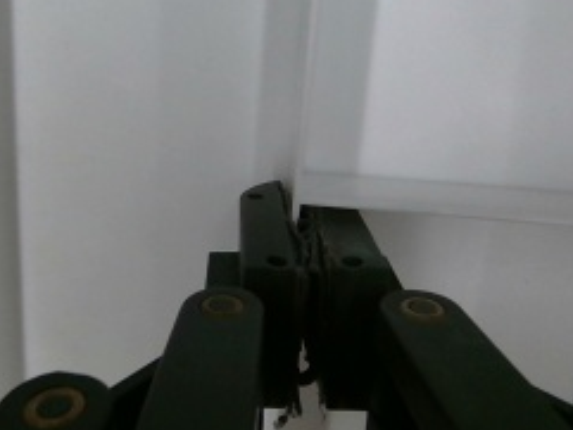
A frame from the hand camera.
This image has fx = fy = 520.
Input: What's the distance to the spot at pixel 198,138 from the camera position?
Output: 6.4 in
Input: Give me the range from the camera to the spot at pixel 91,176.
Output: 6.6 in
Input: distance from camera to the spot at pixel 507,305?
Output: 6.9 in
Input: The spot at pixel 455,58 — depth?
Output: 6.2 in
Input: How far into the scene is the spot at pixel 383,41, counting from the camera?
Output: 6.2 in
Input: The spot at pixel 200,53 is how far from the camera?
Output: 6.2 in
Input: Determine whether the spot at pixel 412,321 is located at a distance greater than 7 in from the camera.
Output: No
